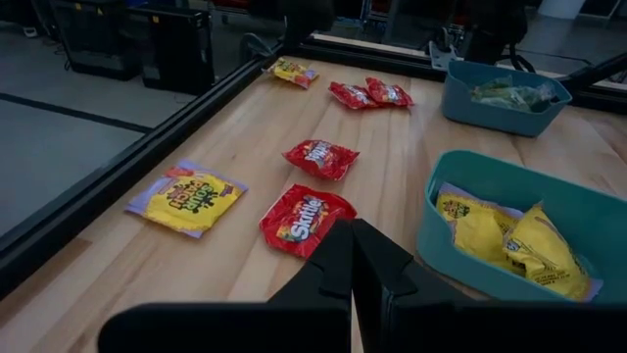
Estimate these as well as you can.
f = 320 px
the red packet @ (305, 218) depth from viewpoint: 10.2 in
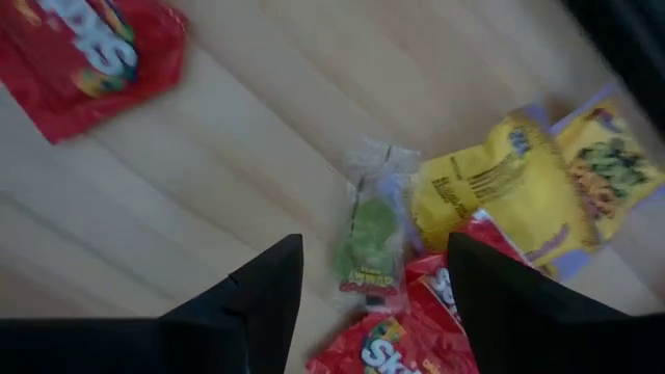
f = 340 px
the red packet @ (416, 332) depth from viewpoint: 6.2 in
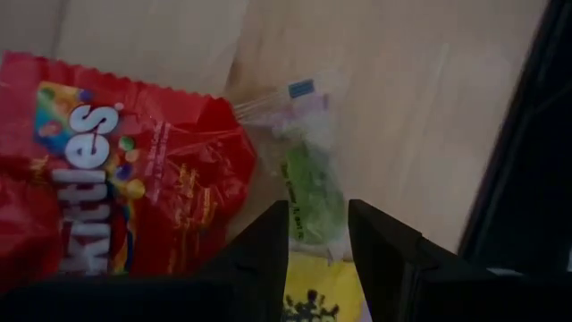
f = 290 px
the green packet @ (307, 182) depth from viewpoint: 4.5 in
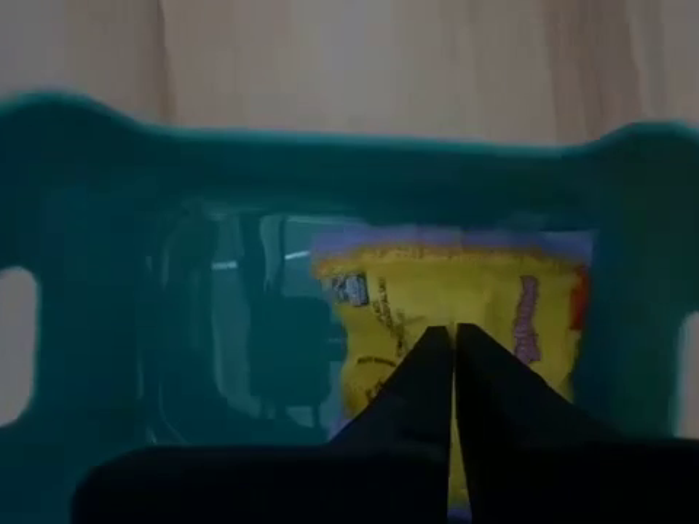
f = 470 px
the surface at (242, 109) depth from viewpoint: 5.9 in
